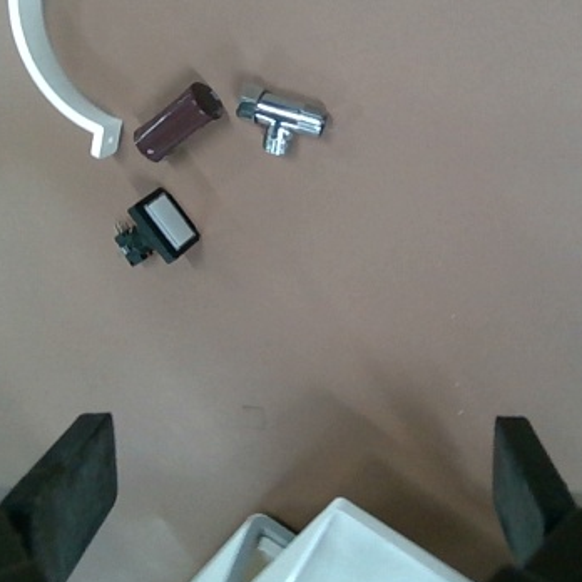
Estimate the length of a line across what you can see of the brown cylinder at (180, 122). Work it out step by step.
Real size ≈ 6.6 cm
Opposite edges: (143, 153), (215, 93)
Size in the image = √((215 - 143)² + (153 - 93)²) = 94 px
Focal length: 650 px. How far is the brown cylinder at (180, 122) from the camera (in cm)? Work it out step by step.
Depth = focal length · real size / size in the image = 650 · 6.6 / 94 = 45.6 cm
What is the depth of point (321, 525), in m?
0.46
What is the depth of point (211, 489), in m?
0.60
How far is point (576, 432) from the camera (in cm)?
48.1
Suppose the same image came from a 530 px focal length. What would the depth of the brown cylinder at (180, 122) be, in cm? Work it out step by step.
Depth = focal length · real size / size in the image = 530 · 6.6 / 94 = 37.2 cm
